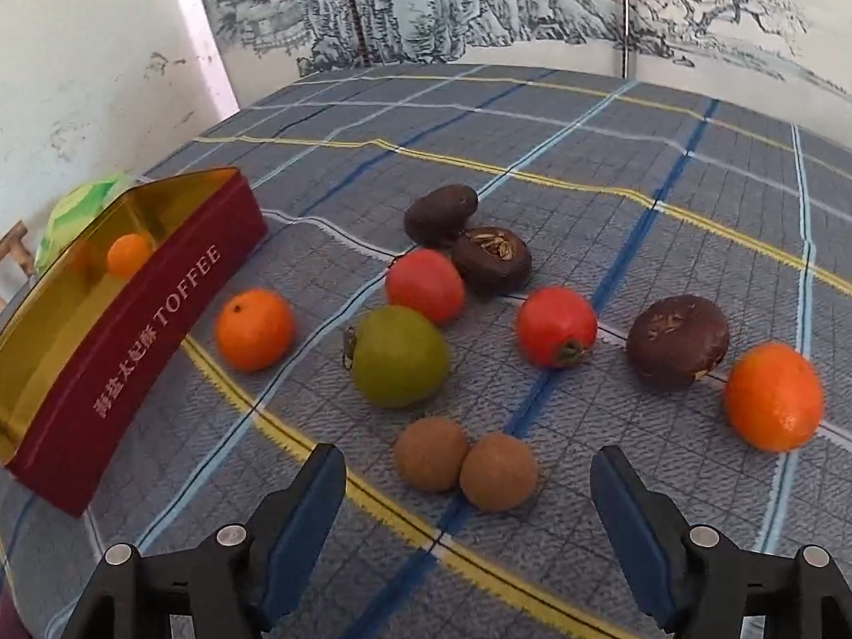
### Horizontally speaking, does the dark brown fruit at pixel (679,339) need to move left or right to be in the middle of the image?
left

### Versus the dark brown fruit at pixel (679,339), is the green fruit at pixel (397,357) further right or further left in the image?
left

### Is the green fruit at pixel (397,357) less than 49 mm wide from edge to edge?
yes

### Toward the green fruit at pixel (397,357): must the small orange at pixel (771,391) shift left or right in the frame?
left

